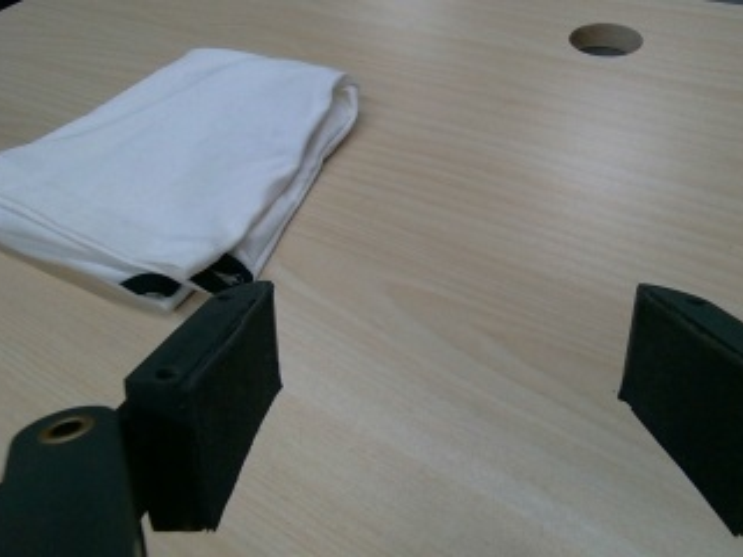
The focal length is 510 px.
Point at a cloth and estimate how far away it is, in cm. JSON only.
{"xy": [161, 163], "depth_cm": 27.4}
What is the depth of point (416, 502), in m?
0.173
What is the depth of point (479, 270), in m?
0.235
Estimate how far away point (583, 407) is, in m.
0.189
